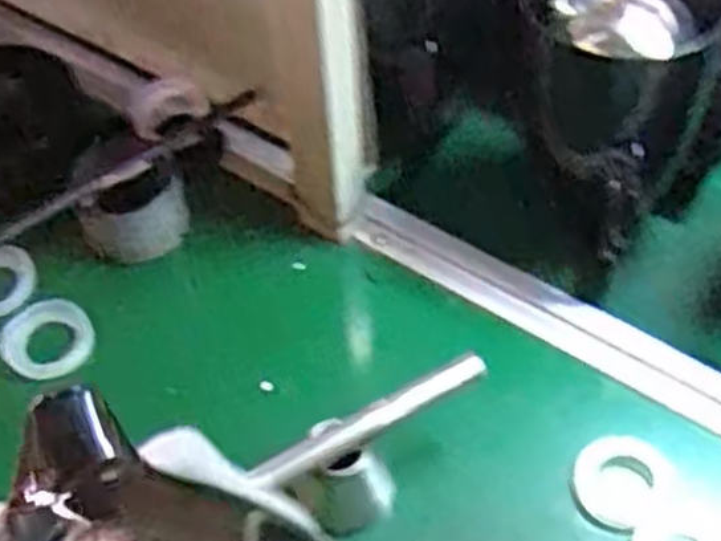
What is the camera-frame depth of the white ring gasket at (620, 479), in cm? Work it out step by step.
Opposite edges: (570, 479), (669, 479)
Actual size parallel to the image plane ≈ 6.2 cm
Size in the image = 669 - 570 = 99 px
Focal length ≈ 1030 px
Distance from the camera = focal length * actual size / size in the image = 1030 * 6.2 / 99 = 64.5 cm
